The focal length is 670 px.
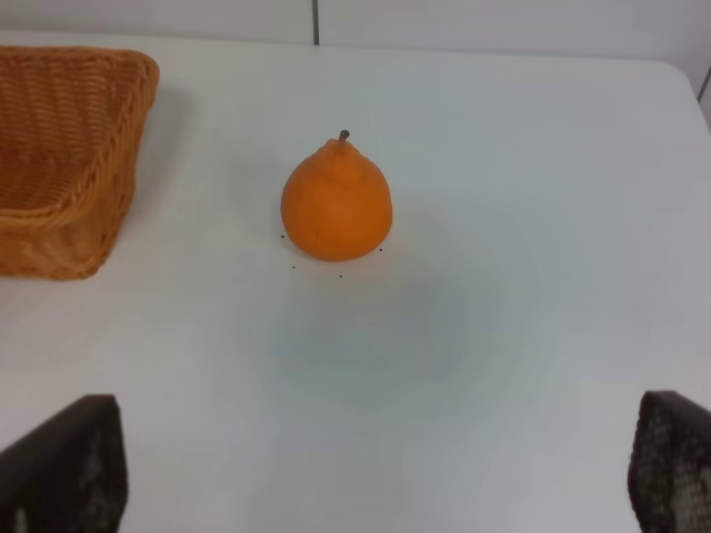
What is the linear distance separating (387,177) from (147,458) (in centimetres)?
28.8

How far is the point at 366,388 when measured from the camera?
433 mm

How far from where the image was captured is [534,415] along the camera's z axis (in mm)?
420

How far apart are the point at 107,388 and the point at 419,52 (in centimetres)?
44.5

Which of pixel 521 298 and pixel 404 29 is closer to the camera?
pixel 521 298

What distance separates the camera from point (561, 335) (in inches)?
18.04

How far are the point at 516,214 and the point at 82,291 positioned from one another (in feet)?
1.078

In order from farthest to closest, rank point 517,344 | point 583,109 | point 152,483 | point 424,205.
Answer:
1. point 583,109
2. point 424,205
3. point 517,344
4. point 152,483

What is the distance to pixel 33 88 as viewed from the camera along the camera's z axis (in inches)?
20.91

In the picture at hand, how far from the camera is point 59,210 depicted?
42.1 centimetres

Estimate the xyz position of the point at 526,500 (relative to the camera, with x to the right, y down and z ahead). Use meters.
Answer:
(0.095, 0.132, 0.386)

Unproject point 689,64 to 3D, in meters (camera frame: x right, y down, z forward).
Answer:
(0.331, -0.202, 0.682)

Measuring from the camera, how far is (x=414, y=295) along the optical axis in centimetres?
48.1

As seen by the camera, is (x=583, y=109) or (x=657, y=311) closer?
(x=657, y=311)

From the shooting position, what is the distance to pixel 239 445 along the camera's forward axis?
0.408 m

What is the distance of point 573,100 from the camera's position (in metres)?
0.631

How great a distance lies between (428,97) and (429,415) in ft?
1.092

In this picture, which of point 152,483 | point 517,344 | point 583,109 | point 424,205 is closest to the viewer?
point 152,483

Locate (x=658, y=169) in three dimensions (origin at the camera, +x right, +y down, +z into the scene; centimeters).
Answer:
(24.9, -8.2, 56.8)

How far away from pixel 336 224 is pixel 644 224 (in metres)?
0.243

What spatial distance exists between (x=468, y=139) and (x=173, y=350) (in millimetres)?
311

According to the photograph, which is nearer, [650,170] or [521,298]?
[521,298]

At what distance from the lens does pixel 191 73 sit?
0.660 metres
